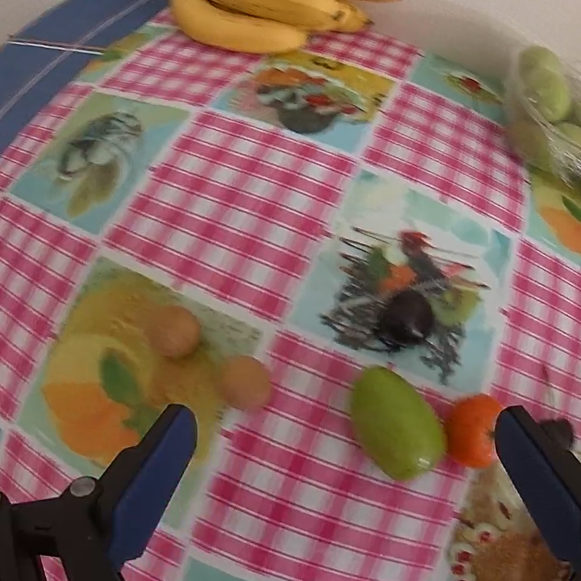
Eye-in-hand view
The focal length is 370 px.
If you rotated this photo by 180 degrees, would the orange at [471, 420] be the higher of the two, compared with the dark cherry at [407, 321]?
yes

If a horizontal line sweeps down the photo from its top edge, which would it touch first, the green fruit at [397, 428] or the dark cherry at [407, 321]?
the dark cherry

